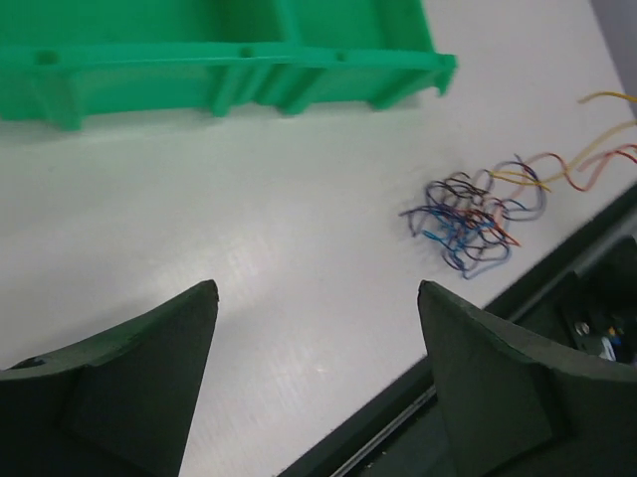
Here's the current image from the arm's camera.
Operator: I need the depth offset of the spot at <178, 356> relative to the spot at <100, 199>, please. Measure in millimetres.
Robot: -122
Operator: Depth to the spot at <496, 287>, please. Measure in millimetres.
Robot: 386
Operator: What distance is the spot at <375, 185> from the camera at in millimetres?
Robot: 333
